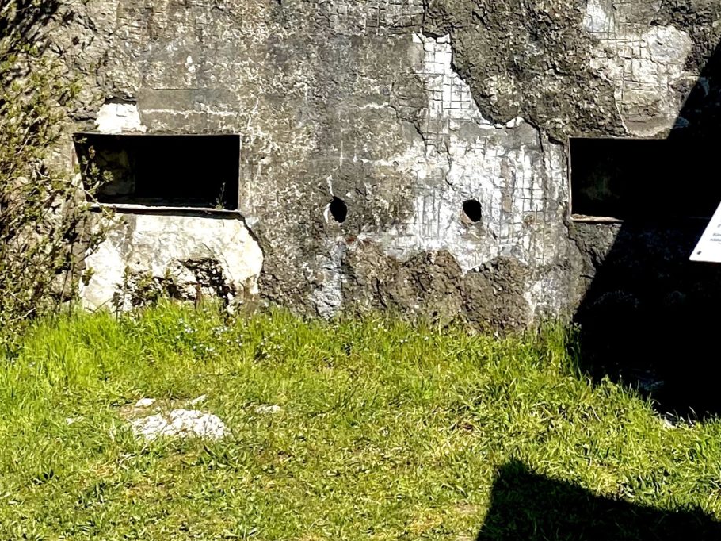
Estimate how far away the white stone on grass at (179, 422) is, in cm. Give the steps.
Edge pixels: (131, 425), (224, 424)
True size ≈ 36.1 cm
Size in the image = √((224 - 131)² + (425 - 424)²) = 93 px
Focal length ≈ 1340 px
Distance from the camera = focal length × true size / size in the image = 1340 × 36.1 / 93 = 520.2 cm
